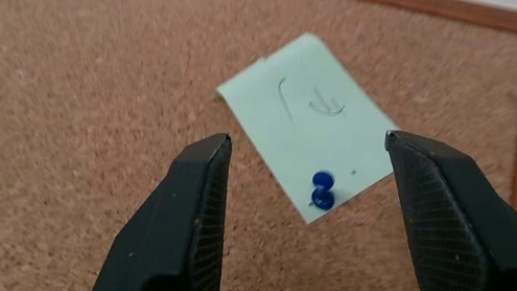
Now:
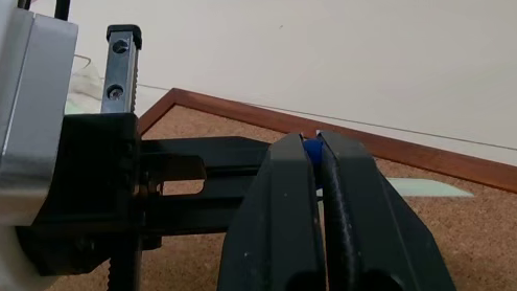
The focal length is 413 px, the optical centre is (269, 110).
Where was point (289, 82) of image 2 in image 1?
out of view
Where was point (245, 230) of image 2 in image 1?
on the gripper
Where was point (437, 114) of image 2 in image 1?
out of view
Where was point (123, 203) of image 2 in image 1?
moved
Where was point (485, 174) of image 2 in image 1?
out of view
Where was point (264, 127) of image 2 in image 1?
out of view
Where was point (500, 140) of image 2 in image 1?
out of view
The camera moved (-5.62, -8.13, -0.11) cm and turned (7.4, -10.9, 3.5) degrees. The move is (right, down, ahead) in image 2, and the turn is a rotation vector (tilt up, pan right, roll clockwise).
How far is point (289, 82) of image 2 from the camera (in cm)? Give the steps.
Match in image 1: out of view, so can't triangulate
Depth by eye ≈ 36.1 cm
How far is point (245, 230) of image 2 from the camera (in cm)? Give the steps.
Match in image 1: it moves with the camera, so can't triangulate
Depth by eye ≈ 6.6 cm
